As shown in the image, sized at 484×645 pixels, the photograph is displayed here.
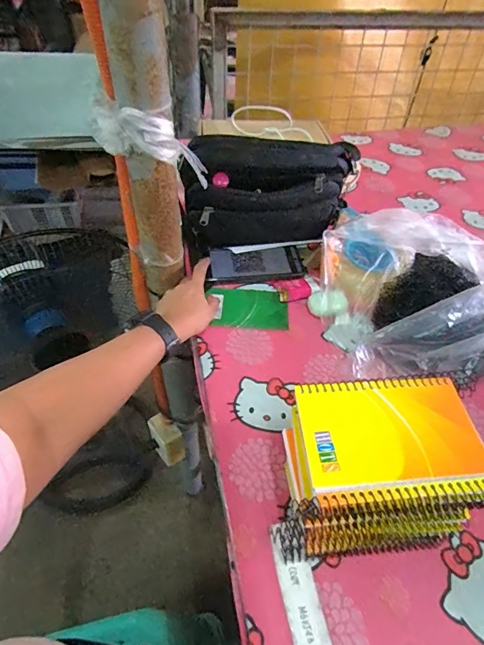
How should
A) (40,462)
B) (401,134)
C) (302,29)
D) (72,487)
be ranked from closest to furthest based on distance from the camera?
(40,462) → (302,29) → (401,134) → (72,487)

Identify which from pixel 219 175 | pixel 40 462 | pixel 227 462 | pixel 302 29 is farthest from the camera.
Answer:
pixel 302 29

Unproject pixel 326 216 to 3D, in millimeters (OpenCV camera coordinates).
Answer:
(138, -173, 649)

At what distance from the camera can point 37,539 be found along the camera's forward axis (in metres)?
1.111

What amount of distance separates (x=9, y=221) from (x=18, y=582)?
152.5 centimetres

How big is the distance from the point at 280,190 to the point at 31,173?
4.131ft

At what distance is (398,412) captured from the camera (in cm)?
30.8

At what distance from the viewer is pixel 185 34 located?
853 mm

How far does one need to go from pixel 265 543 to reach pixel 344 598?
0.269ft

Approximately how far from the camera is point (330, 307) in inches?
22.32

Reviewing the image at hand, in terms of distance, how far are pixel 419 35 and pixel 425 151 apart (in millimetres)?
279

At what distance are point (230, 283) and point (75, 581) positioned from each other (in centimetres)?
99.8

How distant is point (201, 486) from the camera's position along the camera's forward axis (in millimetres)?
1152

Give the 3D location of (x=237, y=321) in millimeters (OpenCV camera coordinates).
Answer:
(-7, -1, 578)

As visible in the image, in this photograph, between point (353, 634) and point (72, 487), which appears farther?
point (72, 487)

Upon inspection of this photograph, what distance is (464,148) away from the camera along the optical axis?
98.3 cm

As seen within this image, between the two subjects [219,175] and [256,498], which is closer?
[256,498]

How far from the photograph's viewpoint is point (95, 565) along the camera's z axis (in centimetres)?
112.1

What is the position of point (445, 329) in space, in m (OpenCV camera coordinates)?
(0.254, 0.009, 0.499)

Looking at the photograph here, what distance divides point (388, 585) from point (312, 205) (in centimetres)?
48.8

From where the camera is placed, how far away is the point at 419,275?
0.572 m

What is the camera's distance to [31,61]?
5.522 ft

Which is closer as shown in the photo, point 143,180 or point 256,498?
point 256,498
